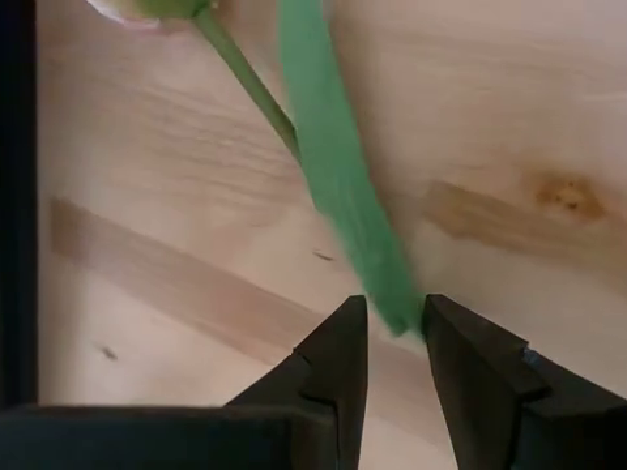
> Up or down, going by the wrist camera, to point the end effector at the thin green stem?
Up
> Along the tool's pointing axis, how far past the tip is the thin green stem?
About 2.3 cm
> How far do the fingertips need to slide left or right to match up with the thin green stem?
Left by 4.8 cm
